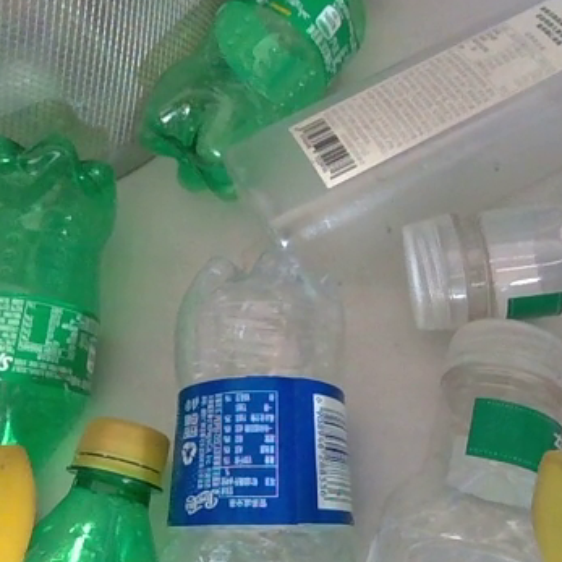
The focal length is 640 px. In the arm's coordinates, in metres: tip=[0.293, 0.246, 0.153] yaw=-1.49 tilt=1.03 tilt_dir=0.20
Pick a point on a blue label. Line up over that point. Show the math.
Blue label: pixel (263, 457)
Going straight down, the gripper lands at: (349, 558)
Offset right in the image: about -0.022 m
Offset up in the image: about 0.025 m
Image right, in the arm's axes = (cos(yaw), sin(yaw)) = (cos(-1.49), sin(-1.49)) = (0.081, -0.997)
Image up, in the arm's axes = (-sin(yaw), cos(yaw)) = (0.997, 0.081)
Move = offset right * image right + offset up * image up = -0.022 * (0.081, -0.997) + 0.025 * (0.997, 0.081) = (0.023, 0.024) m
Goal = tip + move = (0.293, 0.246) + (0.023, 0.024) = (0.316, 0.270) m
Length of the move = sqrt(0.023^2 + 0.024^2) = 0.033 m
Lined up to begin with (within 0.02 m)? 0.033 >= 0.02, so no
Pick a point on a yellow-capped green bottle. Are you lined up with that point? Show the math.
Yellow-capped green bottle: pixel (287, 28)
Going straight down, the gripper lands at: (349, 558)
Offset right in the image: about -0.015 m
Offset up in the image: about 0.204 m
Image right, in the arm's axes = (cos(yaw), sin(yaw)) = (cos(-1.49), sin(-1.49)) = (0.081, -0.997)
Image up, in the arm's axes = (-sin(yaw), cos(yaw)) = (0.997, 0.081)
Move = offset right * image right + offset up * image up = -0.015 * (0.081, -0.997) + 0.204 * (0.997, 0.081) = (0.202, 0.031) m
Goal = tip + move = (0.293, 0.246) + (0.202, 0.031) = (0.495, 0.277) m
Length of the move = sqrt(0.202^2 + 0.031^2) = 0.204 m
Lined up (within 0.02 m)? 0.204 >= 0.02, so no
